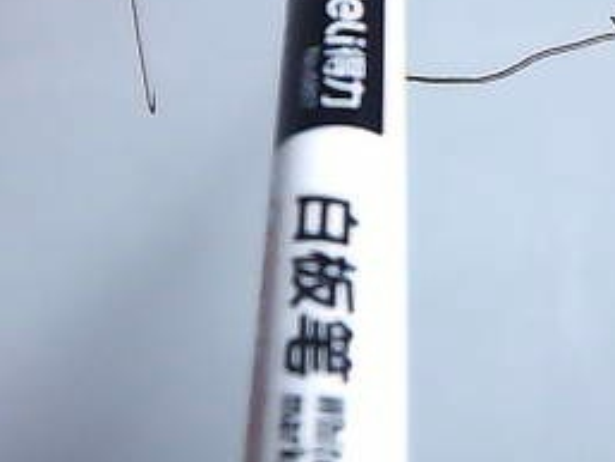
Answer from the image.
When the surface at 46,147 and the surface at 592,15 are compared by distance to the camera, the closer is the surface at 592,15.
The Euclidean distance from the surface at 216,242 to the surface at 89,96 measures 80 millimeters.
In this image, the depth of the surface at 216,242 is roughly 472 millimeters.
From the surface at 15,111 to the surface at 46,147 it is 19 millimeters.
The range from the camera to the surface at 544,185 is 421 millimeters.
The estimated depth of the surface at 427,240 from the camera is 446 millimeters.
